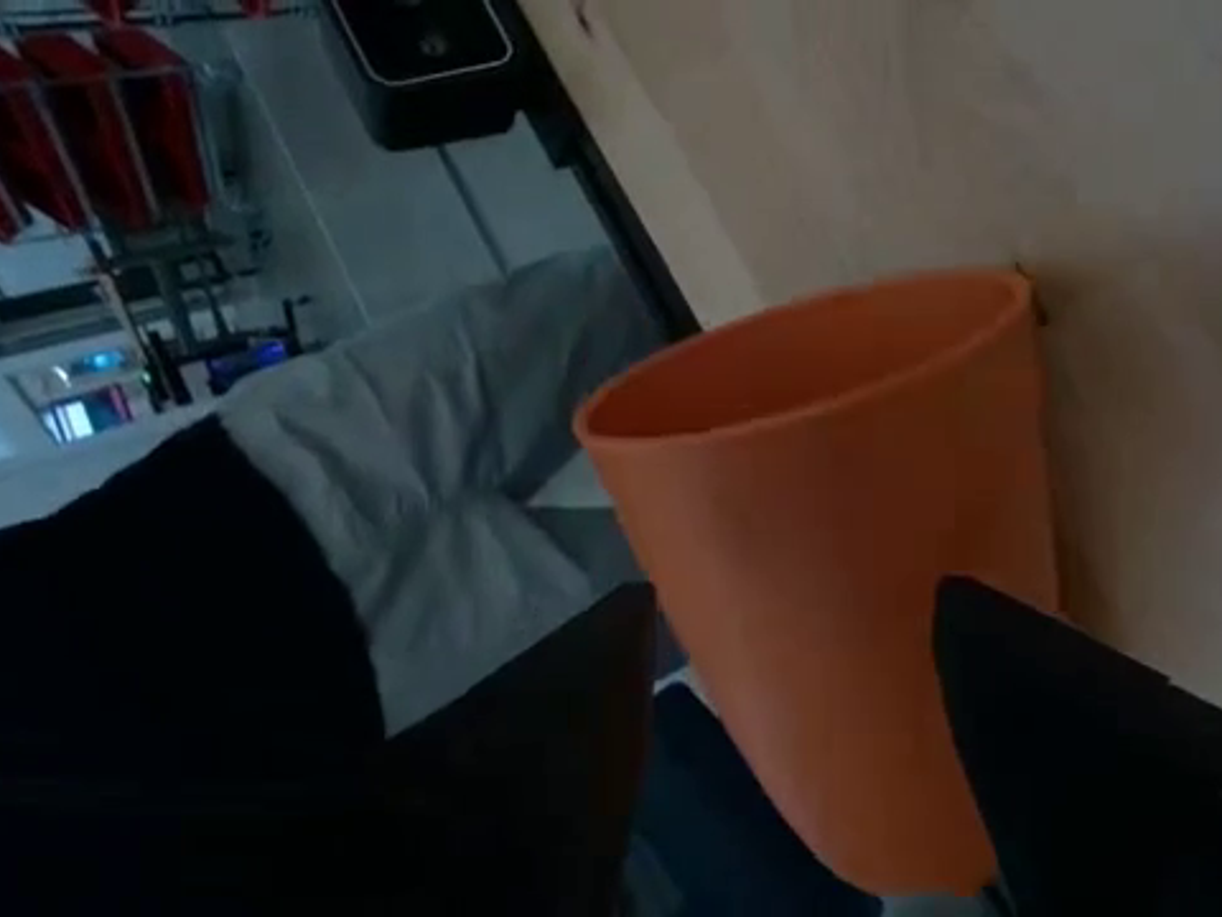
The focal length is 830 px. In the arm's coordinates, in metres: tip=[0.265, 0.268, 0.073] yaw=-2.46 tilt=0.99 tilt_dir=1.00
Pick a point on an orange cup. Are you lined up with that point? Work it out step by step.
Orange cup: pixel (815, 447)
Spot straight below the gripper: (919, 538)
Gap right in the picture ~ -0.011 m
Gap up in the picture ~ 0.014 m
Picture right, in the arm's axes = (cos(yaw), sin(yaw)) = (cos(-2.46), sin(-2.46)) = (-0.777, -0.630)
Picture up, in the arm's axes = (-sin(yaw), cos(yaw)) = (0.630, -0.777)
Move = gap right * picture right + gap up * picture up = -0.011 * (-0.777, -0.630) + 0.014 * (0.630, -0.777) = (0.017, -0.004) m
New position = tip + move = (0.265, 0.268) + (0.017, -0.004) = (0.282, 0.264) m
Length of the move = sqrt(0.017**2 + (-0.004)**2) = 0.017 m
Lined up (within 0.02 m)? 0.017 < 0.02, so yes
